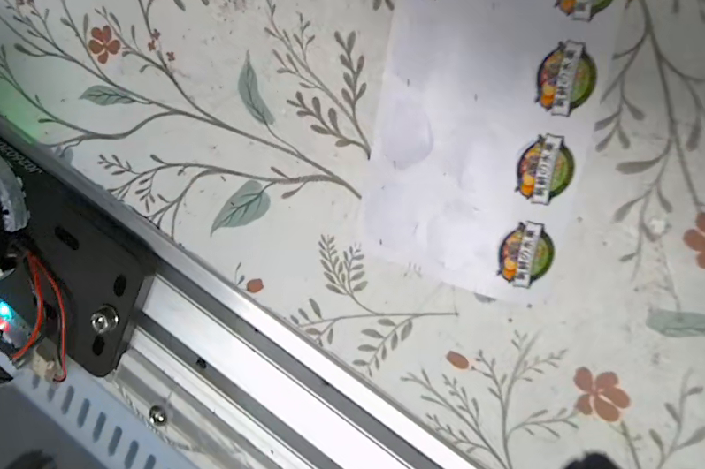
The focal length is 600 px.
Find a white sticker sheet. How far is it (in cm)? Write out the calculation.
Location: (497, 107)
Edges: (380, 91), (598, 122)
Apparent span = sqrt((598 - 380)**2 + (122 - 91)**2) = 220 px
Physical span ~ 7.5 cm
Distance from the camera = focal length * physical span / apparent span = 600 * 7.5 / 220 = 20.5 cm
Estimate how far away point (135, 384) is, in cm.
29.1
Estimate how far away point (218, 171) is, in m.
0.255
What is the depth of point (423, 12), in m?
0.210
